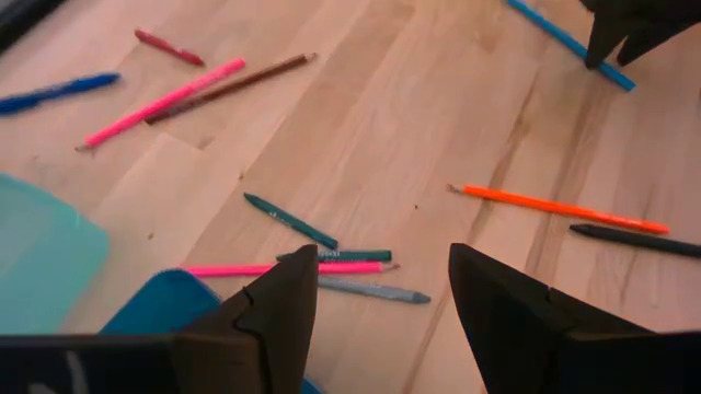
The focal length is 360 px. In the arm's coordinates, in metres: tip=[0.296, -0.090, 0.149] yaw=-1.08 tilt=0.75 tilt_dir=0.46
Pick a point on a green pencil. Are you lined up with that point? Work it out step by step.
Green pencil: pixel (261, 204)
Where the gripper would land, going straight down: (361, 312)
Gap right in the picture ~ -0.081 m
Gap up in the picture ~ 0.084 m
Picture right, in the arm's axes = (cos(yaw), sin(yaw)) = (cos(-1.08), sin(-1.08)) = (0.471, -0.882)
Picture up, in the arm's axes = (-sin(yaw), cos(yaw)) = (0.882, 0.471)
Move = gap right * picture right + gap up * picture up = -0.081 * (0.471, -0.882) + 0.084 * (0.882, 0.471) = (0.036, 0.111) m
Target = tip + move = (0.296, -0.090) + (0.036, 0.111) = (0.332, 0.021) m
Distance to move = sqrt(0.036**2 + 0.111**2) = 0.117 m
Lined up (within 0.02 m)? 0.117 >= 0.02, so no
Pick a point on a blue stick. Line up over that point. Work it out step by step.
Blue stick: pixel (607, 70)
Where the gripper would land, going straight down: (361, 312)
Gap right in the picture ~ 0.238 m
Gap up in the picture ~ 0.220 m
Picture right, in the arm's axes = (cos(yaw), sin(yaw)) = (cos(-1.08), sin(-1.08)) = (0.471, -0.882)
Picture up, in the arm's axes = (-sin(yaw), cos(yaw)) = (0.882, 0.471)
Move = gap right * picture right + gap up * picture up = 0.238 * (0.471, -0.882) + 0.220 * (0.882, 0.471) = (0.306, -0.106) m
Target = tip + move = (0.296, -0.090) + (0.306, -0.106) = (0.602, -0.196) m
Distance to move = sqrt(0.306**2 + (-0.106)**2) = 0.324 m
Lined up before the move (within 0.02 m)? 0.324 >= 0.02, so no
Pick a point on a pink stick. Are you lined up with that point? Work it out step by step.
Pink stick: pixel (93, 140)
Where the gripper would land, going straight down: (361, 312)
Gap right in the picture ~ -0.237 m
Gap up in the picture ~ 0.146 m
Picture right, in the arm's axes = (cos(yaw), sin(yaw)) = (cos(-1.08), sin(-1.08)) = (0.471, -0.882)
Picture up, in the arm's axes = (-sin(yaw), cos(yaw)) = (0.882, 0.471)
Move = gap right * picture right + gap up * picture up = -0.237 * (0.471, -0.882) + 0.146 * (0.882, 0.471) = (0.017, 0.278) m
Target = tip + move = (0.296, -0.090) + (0.017, 0.278) = (0.313, 0.188) m
Distance to move = sqrt(0.017**2 + 0.278**2) = 0.279 m
Lined up (within 0.02 m)? 0.279 >= 0.02, so no
